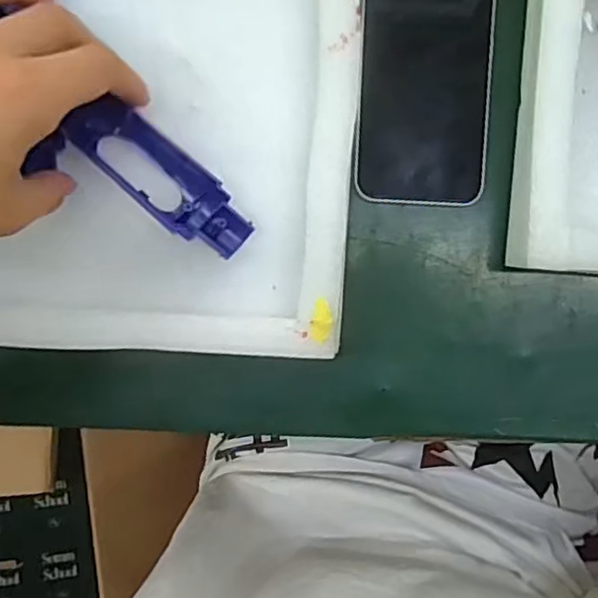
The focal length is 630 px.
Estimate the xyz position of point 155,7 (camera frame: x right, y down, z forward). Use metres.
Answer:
(-0.076, -0.160, 0.364)

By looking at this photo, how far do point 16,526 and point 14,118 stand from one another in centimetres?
68.7

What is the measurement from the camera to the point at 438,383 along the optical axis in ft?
1.238

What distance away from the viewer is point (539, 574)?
480 mm

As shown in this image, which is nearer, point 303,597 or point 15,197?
point 15,197

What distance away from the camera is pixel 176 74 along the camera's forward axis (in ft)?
1.189

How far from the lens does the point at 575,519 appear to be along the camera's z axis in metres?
0.526

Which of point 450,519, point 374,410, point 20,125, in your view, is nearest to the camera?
point 20,125

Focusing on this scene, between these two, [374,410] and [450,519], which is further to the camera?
[450,519]

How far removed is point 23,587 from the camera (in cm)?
82.3

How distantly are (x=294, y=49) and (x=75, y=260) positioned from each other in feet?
0.570

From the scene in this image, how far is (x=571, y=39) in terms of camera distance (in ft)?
1.011

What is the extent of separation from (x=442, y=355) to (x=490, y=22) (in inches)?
7.69

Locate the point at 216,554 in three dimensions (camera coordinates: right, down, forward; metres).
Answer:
(-0.054, 0.180, 0.447)

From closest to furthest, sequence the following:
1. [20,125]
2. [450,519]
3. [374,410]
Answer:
[20,125] < [374,410] < [450,519]

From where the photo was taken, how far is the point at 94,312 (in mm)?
369

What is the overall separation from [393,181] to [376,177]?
0.011m

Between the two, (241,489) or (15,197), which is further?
(241,489)

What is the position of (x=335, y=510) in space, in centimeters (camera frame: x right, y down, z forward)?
(3.3, 17.6, 51.9)

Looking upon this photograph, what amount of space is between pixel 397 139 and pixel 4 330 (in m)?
0.239

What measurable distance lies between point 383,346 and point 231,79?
0.176m

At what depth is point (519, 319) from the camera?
370mm

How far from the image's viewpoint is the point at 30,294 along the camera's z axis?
372 millimetres
